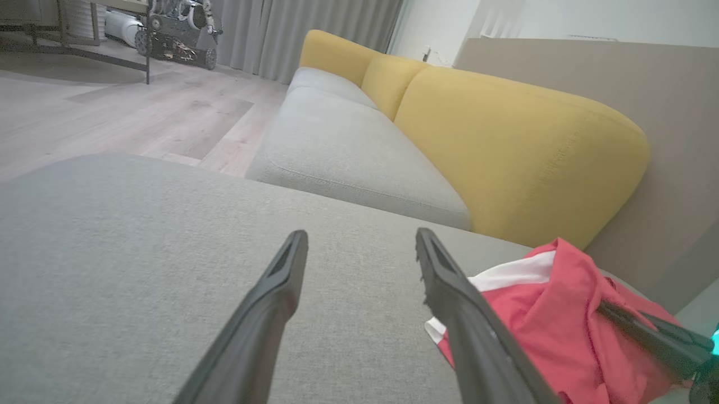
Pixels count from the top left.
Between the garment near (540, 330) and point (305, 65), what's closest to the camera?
garment near (540, 330)
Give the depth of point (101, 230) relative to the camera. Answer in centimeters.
24.1
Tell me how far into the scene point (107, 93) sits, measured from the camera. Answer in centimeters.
141.8
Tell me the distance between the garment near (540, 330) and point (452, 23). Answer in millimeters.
2152
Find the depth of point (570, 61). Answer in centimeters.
93.9
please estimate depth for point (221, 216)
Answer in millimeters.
306
